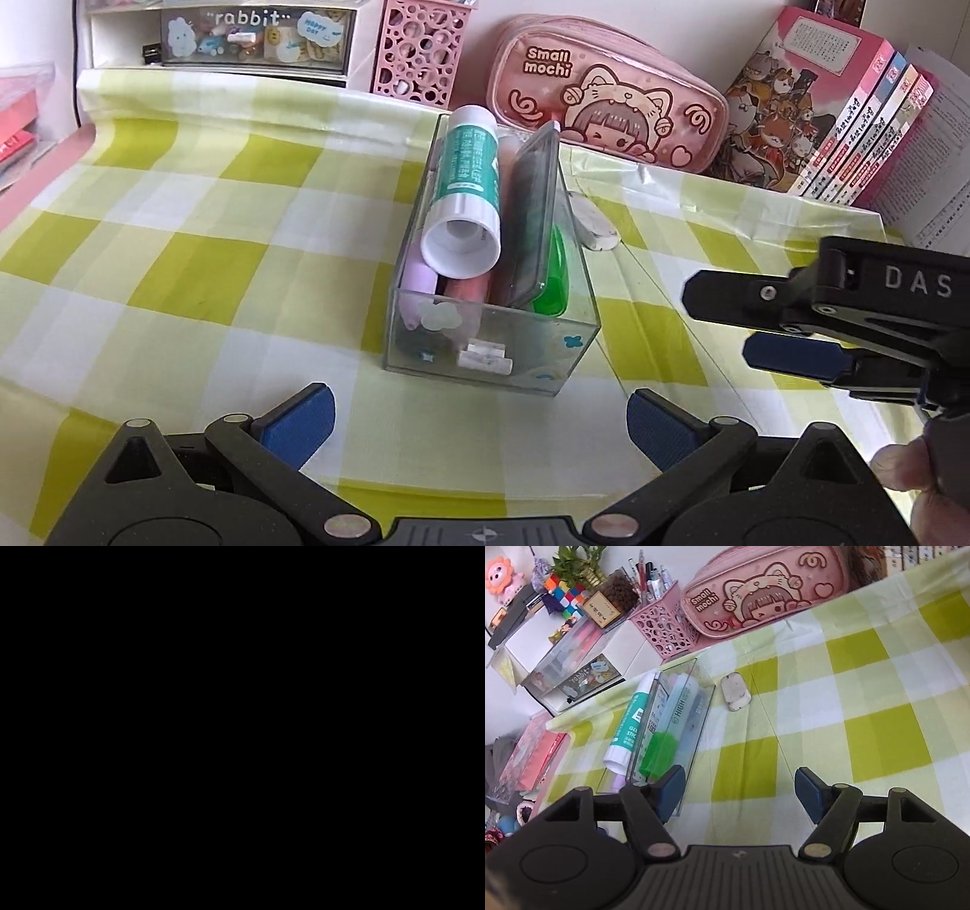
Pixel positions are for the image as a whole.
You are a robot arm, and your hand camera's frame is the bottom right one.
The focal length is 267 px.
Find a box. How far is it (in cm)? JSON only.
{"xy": [698, 712], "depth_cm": 27.6}
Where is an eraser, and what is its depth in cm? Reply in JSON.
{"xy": [735, 692], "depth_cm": 27.2}
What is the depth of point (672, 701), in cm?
25.4
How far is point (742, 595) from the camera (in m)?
0.32
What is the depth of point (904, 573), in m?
0.19
